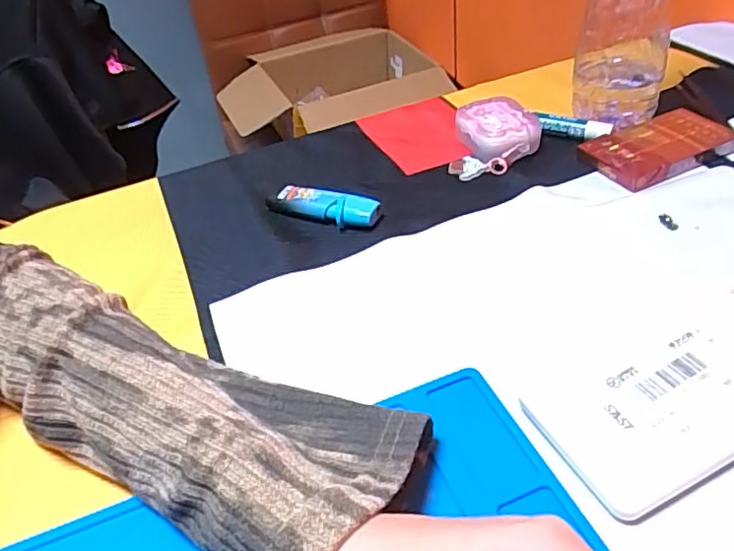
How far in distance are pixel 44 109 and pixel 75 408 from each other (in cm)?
63.2

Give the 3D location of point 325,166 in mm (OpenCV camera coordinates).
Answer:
(-33, -87, 476)

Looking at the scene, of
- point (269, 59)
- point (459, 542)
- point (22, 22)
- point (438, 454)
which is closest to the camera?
point (459, 542)

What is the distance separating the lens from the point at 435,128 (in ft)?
1.656

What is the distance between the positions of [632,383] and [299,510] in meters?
0.164

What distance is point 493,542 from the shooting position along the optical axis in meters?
0.187

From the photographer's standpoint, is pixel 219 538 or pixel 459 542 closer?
pixel 459 542

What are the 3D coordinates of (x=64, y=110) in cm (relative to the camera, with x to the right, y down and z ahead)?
(-39.1, -21.3, 77.6)

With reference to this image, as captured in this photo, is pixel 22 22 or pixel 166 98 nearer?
pixel 22 22

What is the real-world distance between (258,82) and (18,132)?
1.484 feet

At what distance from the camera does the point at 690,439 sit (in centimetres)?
25.7

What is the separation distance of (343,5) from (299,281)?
1.060 meters

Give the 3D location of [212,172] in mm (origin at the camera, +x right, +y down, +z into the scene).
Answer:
(-126, -84, 493)

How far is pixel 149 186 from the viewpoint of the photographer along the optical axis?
484 mm

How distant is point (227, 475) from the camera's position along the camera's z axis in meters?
0.216

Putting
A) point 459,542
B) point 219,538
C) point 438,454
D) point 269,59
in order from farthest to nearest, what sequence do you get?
point 269,59 > point 438,454 > point 219,538 > point 459,542

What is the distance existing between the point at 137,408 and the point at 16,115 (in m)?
0.660

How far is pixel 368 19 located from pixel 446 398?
117.3 centimetres

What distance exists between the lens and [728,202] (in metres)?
0.389

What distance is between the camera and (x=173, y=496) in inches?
9.28

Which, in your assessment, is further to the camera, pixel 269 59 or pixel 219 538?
pixel 269 59

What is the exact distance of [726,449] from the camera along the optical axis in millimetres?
252

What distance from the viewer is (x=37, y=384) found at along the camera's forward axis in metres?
0.271
